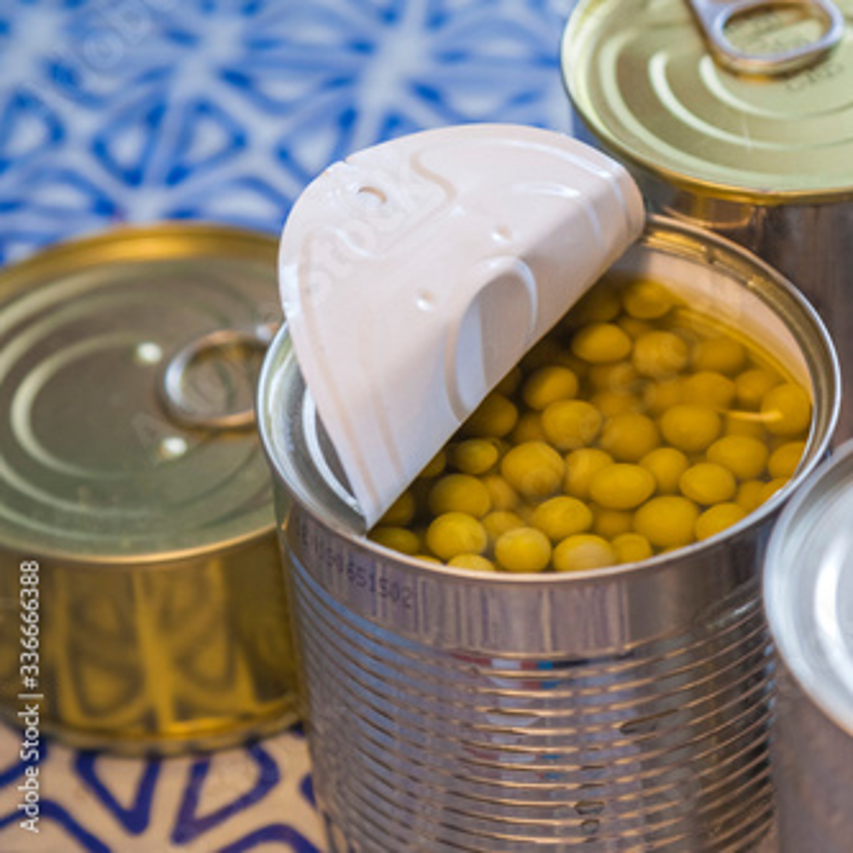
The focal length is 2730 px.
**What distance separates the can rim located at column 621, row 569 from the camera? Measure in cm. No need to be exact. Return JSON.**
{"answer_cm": 35}

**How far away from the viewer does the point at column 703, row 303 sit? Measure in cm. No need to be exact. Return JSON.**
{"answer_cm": 41}

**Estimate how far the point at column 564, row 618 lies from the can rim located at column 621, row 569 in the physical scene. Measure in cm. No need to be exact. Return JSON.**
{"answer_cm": 1}

